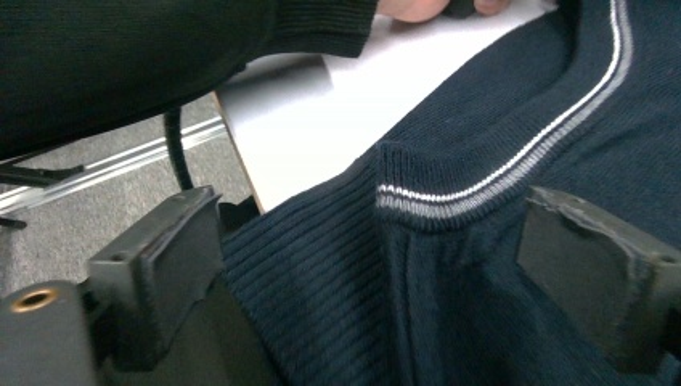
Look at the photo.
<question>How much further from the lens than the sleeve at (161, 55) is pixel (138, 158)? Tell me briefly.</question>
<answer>By about 968 mm.</answer>
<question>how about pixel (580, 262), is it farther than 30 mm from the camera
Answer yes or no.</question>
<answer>Yes.</answer>
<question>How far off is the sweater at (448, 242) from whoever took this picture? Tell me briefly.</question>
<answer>That's 114 mm.</answer>
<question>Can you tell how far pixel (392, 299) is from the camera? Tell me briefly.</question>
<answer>105 mm, roughly.</answer>
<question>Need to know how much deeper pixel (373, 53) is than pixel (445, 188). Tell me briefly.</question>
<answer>75 mm farther.</answer>
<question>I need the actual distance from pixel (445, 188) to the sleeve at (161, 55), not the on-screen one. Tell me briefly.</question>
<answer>Somewhere around 114 mm.</answer>
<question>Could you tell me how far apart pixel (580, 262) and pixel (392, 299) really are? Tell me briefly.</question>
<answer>About 50 mm, straight-line.</answer>
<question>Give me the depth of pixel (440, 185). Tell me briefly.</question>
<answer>Estimated at 121 mm.</answer>
